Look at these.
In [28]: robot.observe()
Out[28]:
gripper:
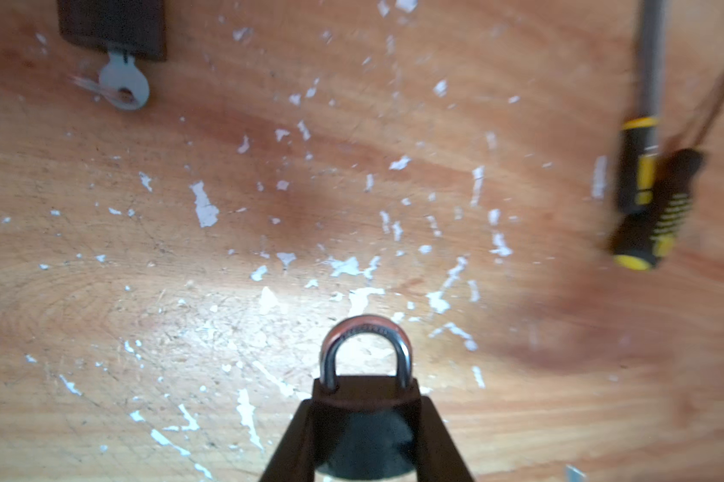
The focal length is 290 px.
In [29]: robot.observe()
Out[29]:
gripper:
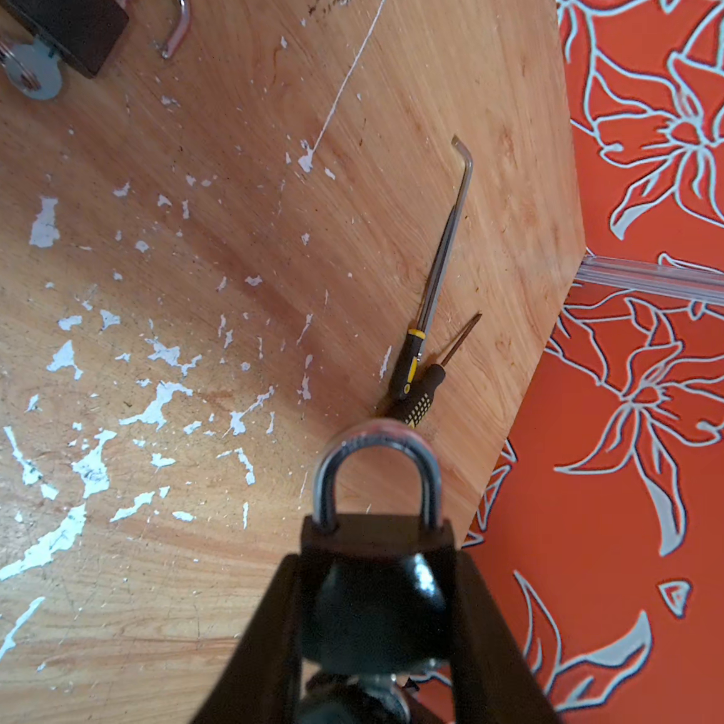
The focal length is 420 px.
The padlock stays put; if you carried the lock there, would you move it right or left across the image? Left
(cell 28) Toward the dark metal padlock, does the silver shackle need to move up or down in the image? Down
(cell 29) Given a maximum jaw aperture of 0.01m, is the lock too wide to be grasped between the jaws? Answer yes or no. Yes
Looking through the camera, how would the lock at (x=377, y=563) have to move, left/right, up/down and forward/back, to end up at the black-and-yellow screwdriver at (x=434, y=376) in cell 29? Right by 0.06m / up by 0.00m / forward by 0.33m
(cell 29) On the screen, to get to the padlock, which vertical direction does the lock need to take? Up
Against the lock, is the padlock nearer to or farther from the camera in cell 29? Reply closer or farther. Farther
